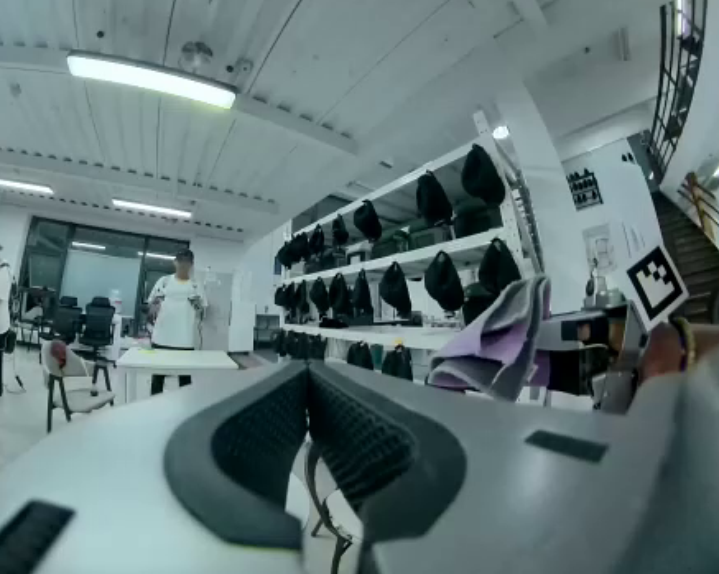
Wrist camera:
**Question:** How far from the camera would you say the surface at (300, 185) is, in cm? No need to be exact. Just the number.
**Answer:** 323

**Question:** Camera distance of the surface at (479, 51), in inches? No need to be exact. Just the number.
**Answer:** 55

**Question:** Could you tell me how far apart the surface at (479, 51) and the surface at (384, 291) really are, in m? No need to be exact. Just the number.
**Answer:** 1.98

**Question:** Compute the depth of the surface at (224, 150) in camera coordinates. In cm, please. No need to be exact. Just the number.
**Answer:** 222

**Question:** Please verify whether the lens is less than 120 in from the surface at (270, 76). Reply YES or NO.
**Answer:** YES

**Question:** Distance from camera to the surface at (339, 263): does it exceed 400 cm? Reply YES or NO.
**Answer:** NO

